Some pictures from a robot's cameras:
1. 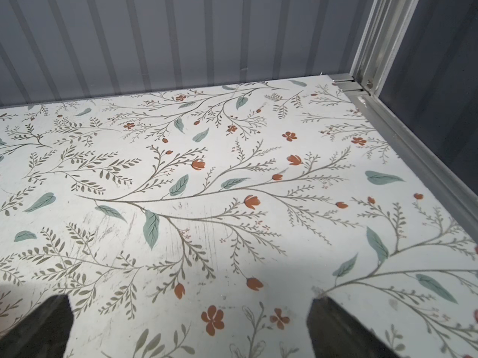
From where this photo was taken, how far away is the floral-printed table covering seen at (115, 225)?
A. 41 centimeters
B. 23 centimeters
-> B
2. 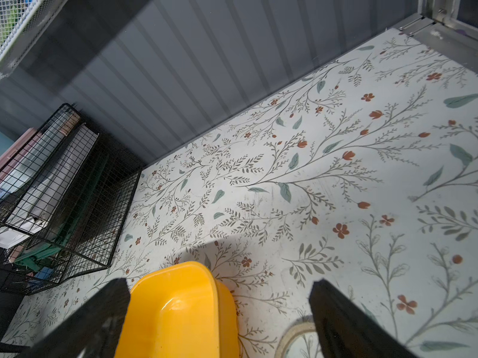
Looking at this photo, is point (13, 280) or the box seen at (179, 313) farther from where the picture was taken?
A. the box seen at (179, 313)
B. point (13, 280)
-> B
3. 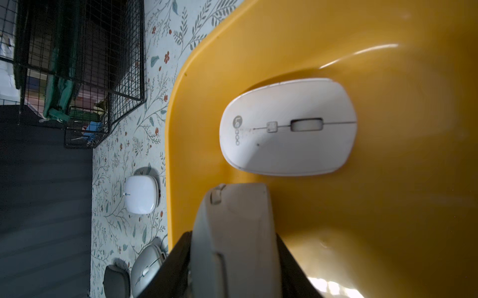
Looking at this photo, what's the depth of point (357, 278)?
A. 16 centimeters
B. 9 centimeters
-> B
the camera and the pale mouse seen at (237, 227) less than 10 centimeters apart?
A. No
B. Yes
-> B
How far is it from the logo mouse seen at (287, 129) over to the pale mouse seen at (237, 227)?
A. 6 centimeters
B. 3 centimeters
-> A
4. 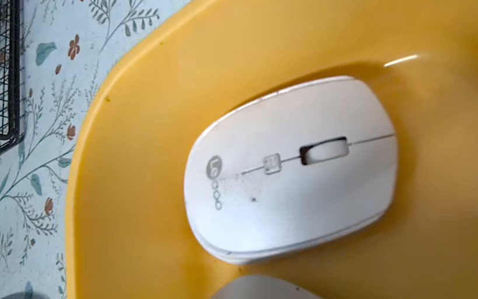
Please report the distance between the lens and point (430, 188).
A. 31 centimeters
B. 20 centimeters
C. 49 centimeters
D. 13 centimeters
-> D
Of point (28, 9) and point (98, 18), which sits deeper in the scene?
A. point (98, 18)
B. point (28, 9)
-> B
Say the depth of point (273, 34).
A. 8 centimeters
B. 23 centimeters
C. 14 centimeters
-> C
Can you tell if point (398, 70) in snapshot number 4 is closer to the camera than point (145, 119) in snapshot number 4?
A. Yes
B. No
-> A
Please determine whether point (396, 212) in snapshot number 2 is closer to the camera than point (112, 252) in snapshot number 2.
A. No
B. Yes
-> B
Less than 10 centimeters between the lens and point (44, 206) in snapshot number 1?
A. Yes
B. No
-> B
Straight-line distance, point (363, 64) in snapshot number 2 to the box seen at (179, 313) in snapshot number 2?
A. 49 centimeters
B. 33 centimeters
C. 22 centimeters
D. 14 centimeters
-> A
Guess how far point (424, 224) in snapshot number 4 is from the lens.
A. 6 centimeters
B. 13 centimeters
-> B
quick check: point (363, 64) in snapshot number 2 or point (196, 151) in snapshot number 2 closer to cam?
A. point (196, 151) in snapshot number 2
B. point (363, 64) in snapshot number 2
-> B
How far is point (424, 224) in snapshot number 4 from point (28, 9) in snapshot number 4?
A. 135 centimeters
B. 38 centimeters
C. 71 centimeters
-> B
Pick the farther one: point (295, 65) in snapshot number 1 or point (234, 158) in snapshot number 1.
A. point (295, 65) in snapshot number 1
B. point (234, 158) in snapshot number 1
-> A
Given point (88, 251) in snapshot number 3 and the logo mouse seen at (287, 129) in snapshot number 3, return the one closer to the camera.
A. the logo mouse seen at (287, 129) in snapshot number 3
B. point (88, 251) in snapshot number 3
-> A
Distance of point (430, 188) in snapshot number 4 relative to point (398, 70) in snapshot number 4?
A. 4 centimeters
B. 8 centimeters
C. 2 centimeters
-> A
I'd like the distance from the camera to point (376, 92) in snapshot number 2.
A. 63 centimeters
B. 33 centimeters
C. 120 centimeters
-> B
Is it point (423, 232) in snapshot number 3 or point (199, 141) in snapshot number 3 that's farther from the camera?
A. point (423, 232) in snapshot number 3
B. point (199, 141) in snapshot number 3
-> B
